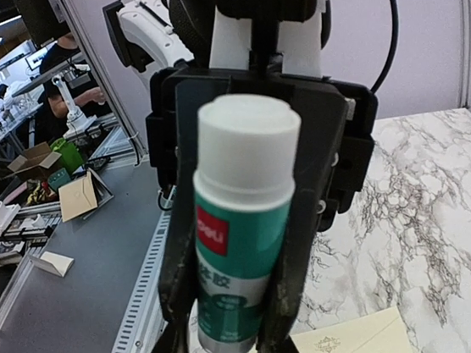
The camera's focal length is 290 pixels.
Question: What horizontal-and-vertical displacement aligns the gripper with the envelope near <363, 352>, in cm?
Answer: right by 19.9, down by 24.4

Question: Where does the glue tube near <248, 132> sit relative to the end effector, in its frame, along all three axes, in cm?
Answer: right by 0.4, up by 7.5, back by 1.9

Question: would 5 cm of forward travel leave the gripper short of the envelope near <363, 352>
Answer yes or no.
Answer: Yes

